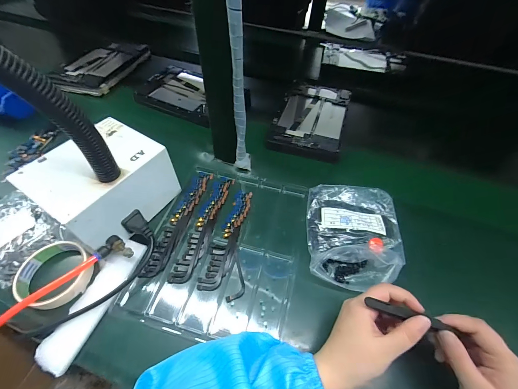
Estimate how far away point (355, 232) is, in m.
0.37
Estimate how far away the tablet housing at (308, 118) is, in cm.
55.4
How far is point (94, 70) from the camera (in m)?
0.66
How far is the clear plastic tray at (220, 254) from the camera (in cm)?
37.8
